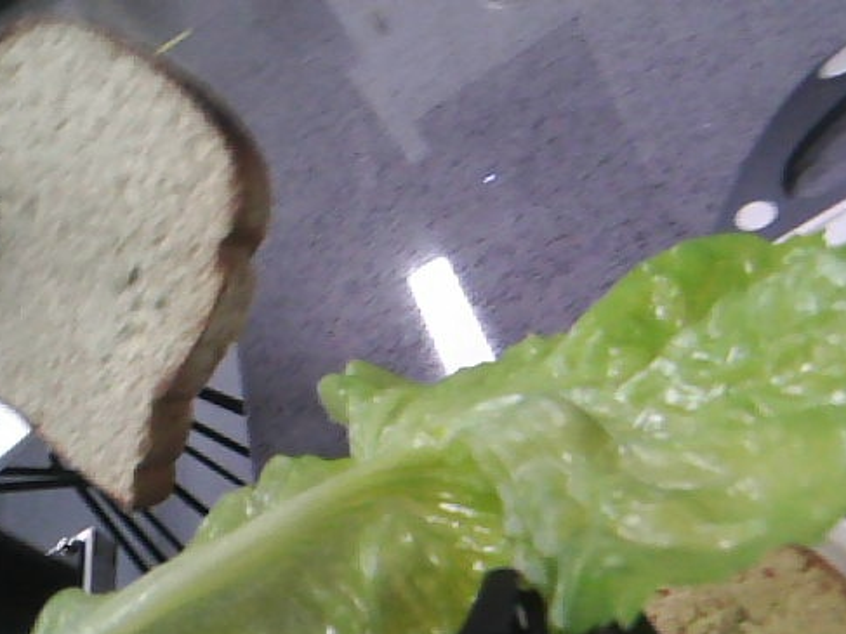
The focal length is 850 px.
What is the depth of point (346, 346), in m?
0.410
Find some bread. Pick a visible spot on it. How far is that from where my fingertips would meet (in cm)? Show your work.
Where the fingertips would meet: at (560, 631), depth ≈ 11.7 cm
Bread: at (129, 190), depth ≈ 25.3 cm
Ahead = object depth − fingertip depth = 25.3 − 11.7 = 13.6 cm
Right of the fingertips ≈ -12.3 cm
Down from the fingertips ≈ -9.3 cm
Total distance = √(ahead² + right² + down²) = √(13.6² + (-12.3)² + (-9.3)²) = 20.6 cm
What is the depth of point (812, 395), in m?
0.110
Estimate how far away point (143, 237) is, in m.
0.255
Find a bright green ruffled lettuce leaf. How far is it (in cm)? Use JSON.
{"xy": [634, 452], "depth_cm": 11.6}
